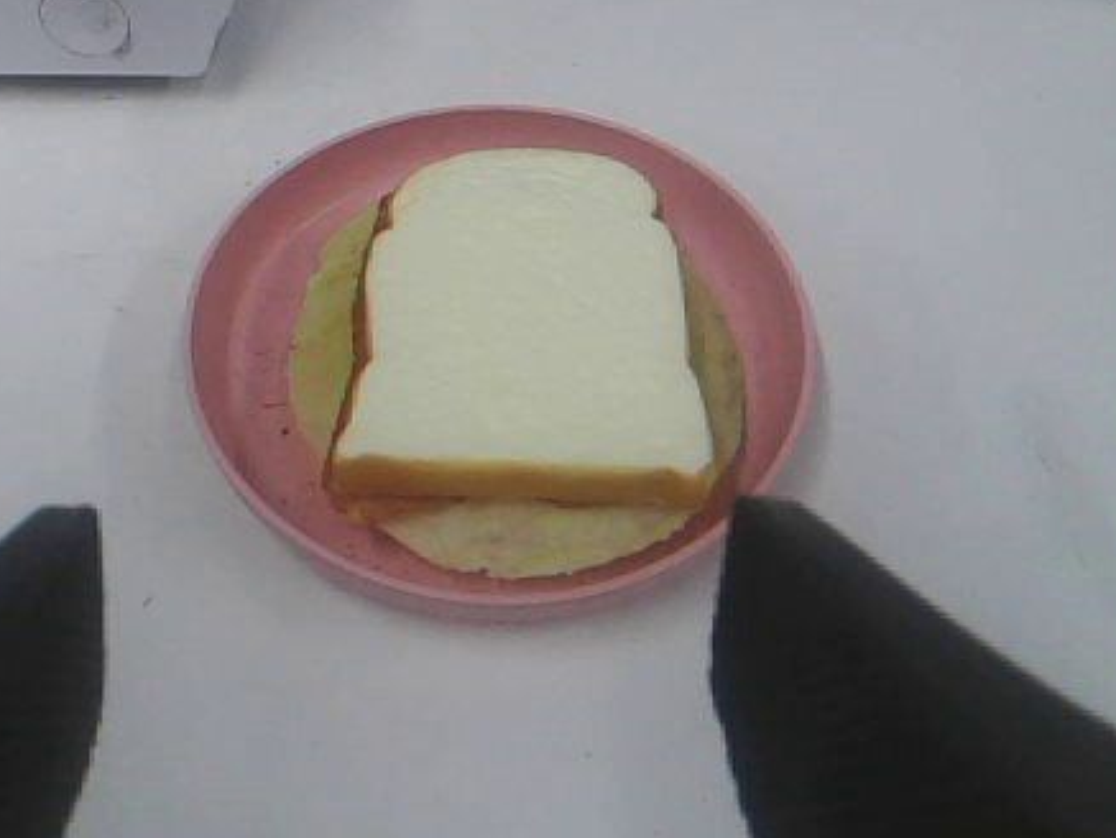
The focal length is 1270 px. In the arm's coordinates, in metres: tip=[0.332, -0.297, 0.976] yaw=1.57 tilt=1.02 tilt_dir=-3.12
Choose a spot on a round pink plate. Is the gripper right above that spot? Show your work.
Round pink plate: at (243, 364)
Spot straight below the gripper: below the picture
Gap right in the picture: about -0.060 m
Gap up in the picture: about 0.195 m
Picture right, in the arm's axes = (cos(yaw), sin(yaw)) = (cos(1.57), sin(1.57)) = (0.001, 1.000)
Picture up, in the arm's axes = (-sin(yaw), cos(yaw)) = (-1.000, 0.001)
Move = gap right * picture right + gap up * picture up = -0.060 * (0.001, 1.000) + 0.195 * (-1.000, 0.001) = (-0.195, -0.060) m
Target = tip + move = (0.332, -0.297) + (-0.195, -0.060) = (0.137, -0.357) m
Length of the move = sqrt((-0.195)^2 + (-0.060)^2) = 0.204 m
Lined up (within 0.02 m)? 0.204 >= 0.02, so no
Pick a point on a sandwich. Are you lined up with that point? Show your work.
Sandwich: at (522, 323)
Spot straight below the gripper: below the picture
Gap right in the picture: about 0.033 m
Gap up in the picture: about 0.180 m
Picture right, in the arm's axes = (cos(yaw), sin(yaw)) = (cos(1.57), sin(1.57)) = (0.001, 1.000)
Picture up, in the arm's axes = (-sin(yaw), cos(yaw)) = (-1.000, 0.001)
Move = gap right * picture right + gap up * picture up = 0.033 * (0.001, 1.000) + 0.180 * (-1.000, 0.001) = (-0.180, 0.033) m
Target = tip + move = (0.332, -0.297) + (-0.180, 0.033) = (0.152, -0.264) m
Length of the move = sqrt((-0.180)^2 + 0.033^2) = 0.183 m
Lined up (within 0.02 m)? 0.183 >= 0.02, so no
